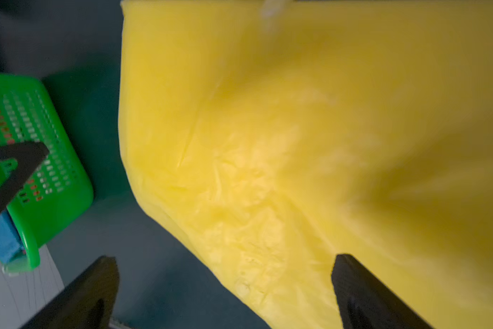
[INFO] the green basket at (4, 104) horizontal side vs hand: Left.
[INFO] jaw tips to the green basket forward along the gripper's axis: 21.6 centimetres.
